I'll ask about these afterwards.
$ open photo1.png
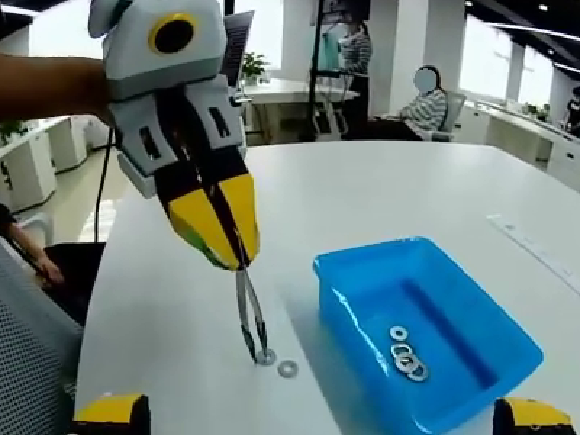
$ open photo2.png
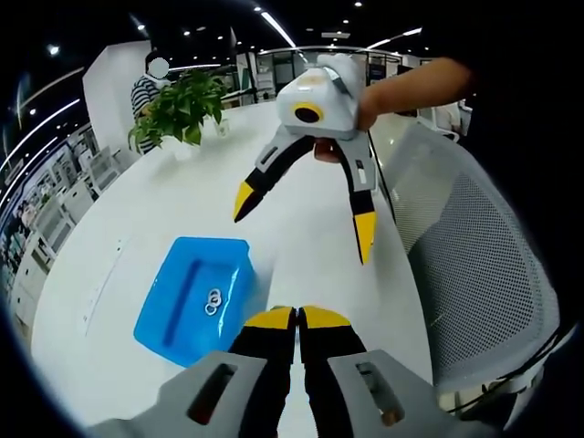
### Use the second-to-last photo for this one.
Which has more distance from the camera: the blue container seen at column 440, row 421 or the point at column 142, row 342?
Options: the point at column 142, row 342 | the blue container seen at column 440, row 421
the point at column 142, row 342

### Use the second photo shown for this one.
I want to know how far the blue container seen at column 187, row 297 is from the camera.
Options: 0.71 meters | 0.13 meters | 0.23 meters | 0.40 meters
0.23 meters

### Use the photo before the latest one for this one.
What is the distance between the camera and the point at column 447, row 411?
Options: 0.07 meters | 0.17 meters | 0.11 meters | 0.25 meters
0.17 meters

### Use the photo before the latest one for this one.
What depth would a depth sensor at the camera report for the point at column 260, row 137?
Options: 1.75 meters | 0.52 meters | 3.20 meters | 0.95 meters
3.20 meters

